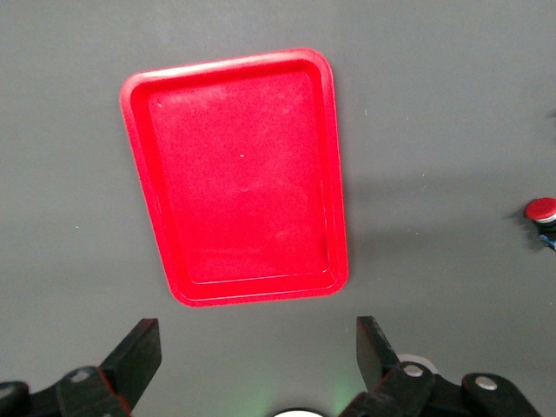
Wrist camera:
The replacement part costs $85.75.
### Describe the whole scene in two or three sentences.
A red rectangular tray with rounded corners lies empty on a plain grey surface. Two black gripper fingers reach in from the bottom corners. At the right edge, part of a small dark object with a red top is visible.

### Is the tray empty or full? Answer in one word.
Empty

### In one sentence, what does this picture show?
An overhead view shows an empty red tray on a grey surface, with black gripper fingers at the bottom of the frame.

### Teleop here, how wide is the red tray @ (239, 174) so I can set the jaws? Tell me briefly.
Around 26.7cm, I'd say.

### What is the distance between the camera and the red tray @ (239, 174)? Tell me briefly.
Maybe 46.7cm.

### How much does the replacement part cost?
$85.75

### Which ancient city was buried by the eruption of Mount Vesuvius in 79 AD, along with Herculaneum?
Pompeii

